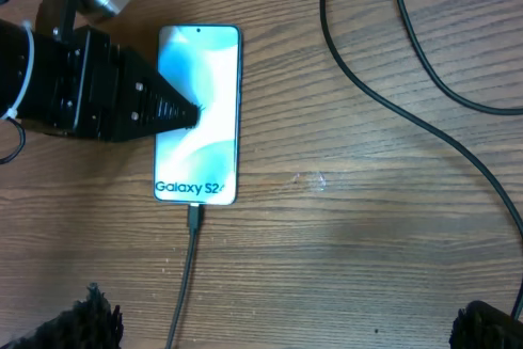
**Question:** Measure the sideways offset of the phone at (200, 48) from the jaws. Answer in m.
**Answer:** left: 0.087 meters

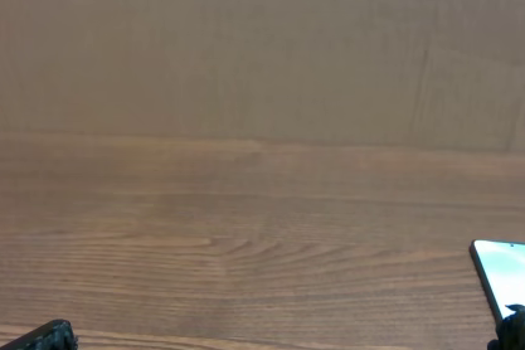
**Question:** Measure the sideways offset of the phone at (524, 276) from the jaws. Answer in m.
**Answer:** right: 0.217 meters

